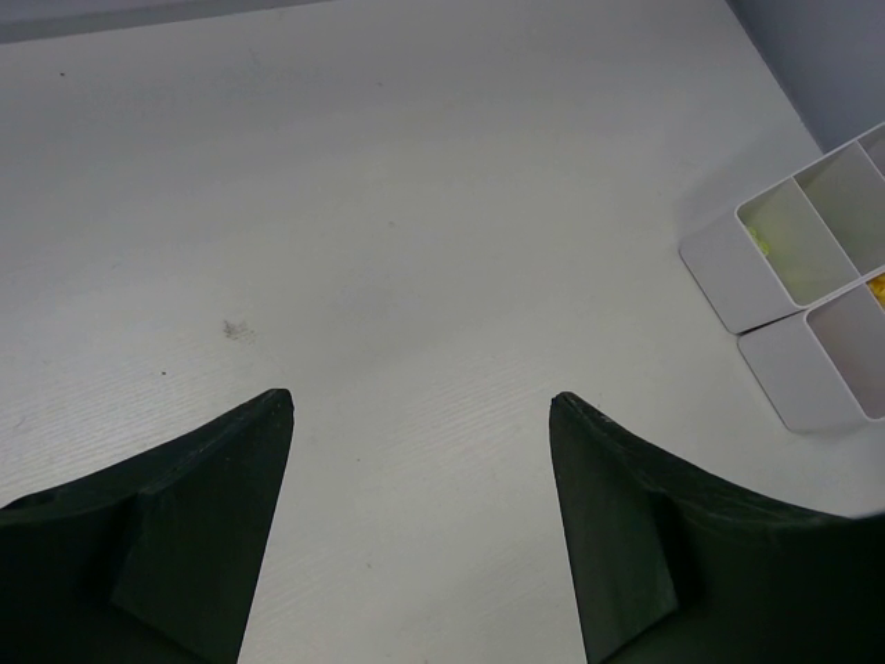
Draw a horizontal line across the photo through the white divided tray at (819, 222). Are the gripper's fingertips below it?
yes
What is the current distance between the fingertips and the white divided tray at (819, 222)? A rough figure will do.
40 centimeters
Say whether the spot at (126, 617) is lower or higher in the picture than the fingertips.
lower
